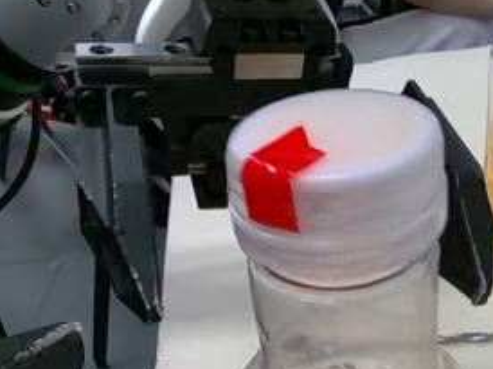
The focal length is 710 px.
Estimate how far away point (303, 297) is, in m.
0.121
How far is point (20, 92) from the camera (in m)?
0.313
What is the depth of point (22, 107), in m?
0.327
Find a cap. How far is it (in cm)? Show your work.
Position in the image: (335, 171)
Edges: (228, 196), (445, 178)
Size in the image = √((445 - 228)² + (196 - 178)²) = 218 px
Actual size ≈ 3.5 cm
Distance = focal length · actual size / size in the image = 710 · 3.5 / 218 = 11.4 cm
